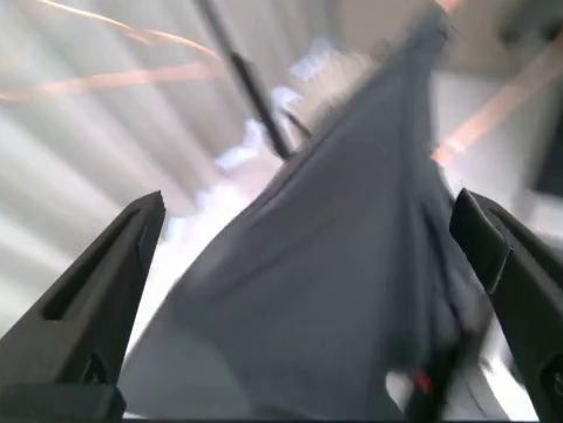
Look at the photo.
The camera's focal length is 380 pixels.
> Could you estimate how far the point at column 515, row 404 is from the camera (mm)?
369 mm, roughly.
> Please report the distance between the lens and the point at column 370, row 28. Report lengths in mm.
Approximately 1630 mm.
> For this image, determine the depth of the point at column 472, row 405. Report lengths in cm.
Somewhere near 38.6 cm.
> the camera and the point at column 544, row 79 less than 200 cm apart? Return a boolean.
True
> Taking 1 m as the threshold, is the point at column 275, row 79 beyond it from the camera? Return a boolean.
True
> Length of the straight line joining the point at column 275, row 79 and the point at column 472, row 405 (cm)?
Just about 161.8 cm.
